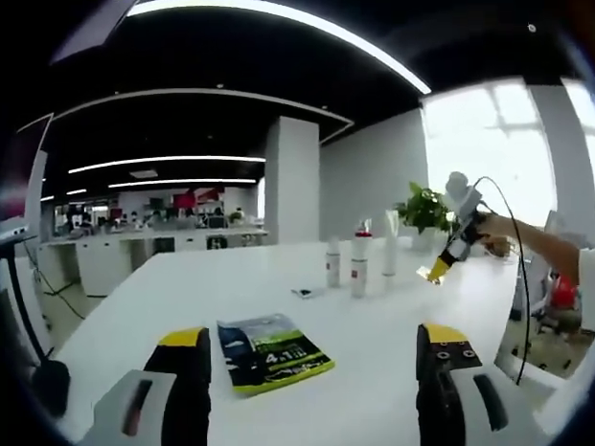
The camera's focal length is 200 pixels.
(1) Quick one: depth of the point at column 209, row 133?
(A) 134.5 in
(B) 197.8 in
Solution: (A)
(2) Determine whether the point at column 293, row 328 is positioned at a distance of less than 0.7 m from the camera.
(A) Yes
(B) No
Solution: (A)
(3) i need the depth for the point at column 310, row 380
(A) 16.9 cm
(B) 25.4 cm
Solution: (A)
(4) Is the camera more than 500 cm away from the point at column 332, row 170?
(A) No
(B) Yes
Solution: (A)
